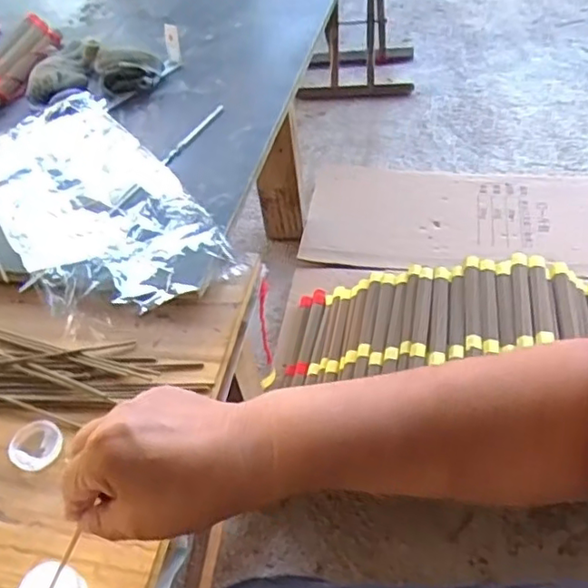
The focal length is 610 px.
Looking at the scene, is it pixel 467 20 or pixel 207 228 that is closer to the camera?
pixel 207 228

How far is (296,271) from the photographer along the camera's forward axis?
1.13 m

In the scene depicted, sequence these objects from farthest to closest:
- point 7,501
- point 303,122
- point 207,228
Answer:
point 303,122, point 207,228, point 7,501

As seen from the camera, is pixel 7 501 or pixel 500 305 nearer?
pixel 7 501

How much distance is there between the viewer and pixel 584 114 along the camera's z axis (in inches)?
53.96

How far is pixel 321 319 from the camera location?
104.4cm

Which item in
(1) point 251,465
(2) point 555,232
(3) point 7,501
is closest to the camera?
(1) point 251,465

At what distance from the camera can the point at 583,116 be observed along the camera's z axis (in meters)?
1.37

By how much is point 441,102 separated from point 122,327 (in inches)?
48.14

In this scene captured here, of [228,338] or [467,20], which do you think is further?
[467,20]

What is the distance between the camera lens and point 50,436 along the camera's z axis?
0.46 metres

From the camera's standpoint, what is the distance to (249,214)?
1.30 m

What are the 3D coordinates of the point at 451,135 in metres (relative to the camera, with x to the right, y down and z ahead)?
(0.367, -0.370, 1.411)

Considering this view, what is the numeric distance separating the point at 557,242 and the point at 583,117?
435 mm

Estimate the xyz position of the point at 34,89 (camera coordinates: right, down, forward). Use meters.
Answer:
(-0.334, -0.264, 0.769)

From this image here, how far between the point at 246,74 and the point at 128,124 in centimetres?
18.6

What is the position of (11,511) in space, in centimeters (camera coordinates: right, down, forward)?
(-19.9, 15.3, 42.6)

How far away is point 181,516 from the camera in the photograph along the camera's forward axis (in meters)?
0.28

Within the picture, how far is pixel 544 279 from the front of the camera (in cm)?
86.6

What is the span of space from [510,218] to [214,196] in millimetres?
748

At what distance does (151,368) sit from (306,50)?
529mm

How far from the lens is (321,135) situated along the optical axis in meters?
1.49

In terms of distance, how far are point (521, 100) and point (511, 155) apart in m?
0.23
